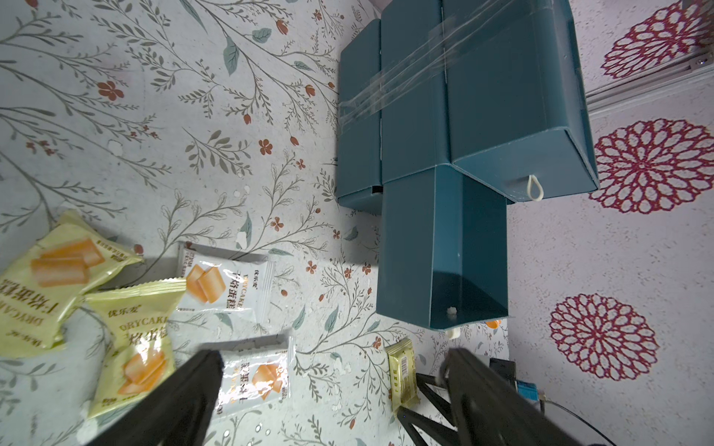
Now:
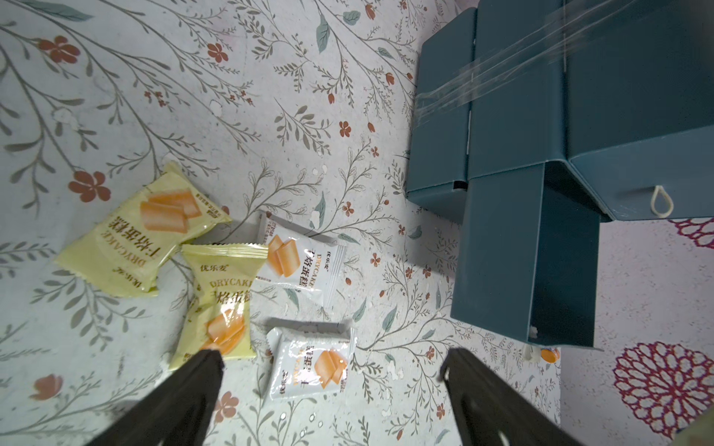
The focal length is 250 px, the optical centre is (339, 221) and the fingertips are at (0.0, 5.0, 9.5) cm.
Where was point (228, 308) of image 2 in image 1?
[144, 347]
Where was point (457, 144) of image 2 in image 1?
[372, 151]
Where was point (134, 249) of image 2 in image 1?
[28, 309]
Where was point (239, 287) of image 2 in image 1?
[153, 325]
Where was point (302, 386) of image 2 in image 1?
[241, 402]
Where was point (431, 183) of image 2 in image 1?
[355, 189]
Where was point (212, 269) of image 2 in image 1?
[121, 313]
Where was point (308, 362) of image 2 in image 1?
[244, 379]
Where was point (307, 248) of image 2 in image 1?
[232, 271]
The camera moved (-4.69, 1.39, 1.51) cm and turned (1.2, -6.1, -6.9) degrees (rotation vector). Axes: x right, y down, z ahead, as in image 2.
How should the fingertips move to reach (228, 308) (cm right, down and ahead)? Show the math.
In image 1: (144, 347)
Lens distortion: small
Without the rotation = (144, 347) rotated by (-1.2, 6.1, 6.9) degrees = (169, 323)
Shift in x = 169 - 228 = -59 px
Pixels from centre = 169 - 339 = -170 px
Depth = (focal length * move right - pixels from centre * move ahead) / shift = (250 * (-4.69) - (-170) * 1.51) / (-59) = (-1172.5 - (-256.7)) / (-59) = -915.8 / (-59) = 15.5 cm
Right of the camera ~ -6.9 cm
Down from the camera ~ 5.1 cm
From the fingertips = (right, down, depth) - fingertips = (-6.9, 5.1, 15.5) - (0.0, 5.0, 9.5) = (-6.9, 0.1, 6.0) cm
Between the fingers? no
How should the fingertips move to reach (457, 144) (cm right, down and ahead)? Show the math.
In image 1: (372, 151)
Lens distortion: small
Without the rotation = (372, 151) rotated by (-1.2, 6.1, 6.9) degrees = (407, 161)
Shift in x = 407 - 457 = -50 px
Pixels from centre = 407 - 339 = 68 px
Depth = (focal length * move right - pixels from centre * move ahead) / shift = (250 * (-4.69) - 68 * 1.51) / (-50) = (-1172.5 - 102.68) / (-50) = -1275.18 / (-50) = 25.5 cm
Right of the camera ~ 12.0 cm
Down from the camera ~ -7.3 cm
From the fingertips = (right, down, depth) - fingertips = (12.0, -7.3, 25.5) - (0.0, 5.0, 9.5) = (12.0, -12.3, 16.0) cm
Between the fingers? no
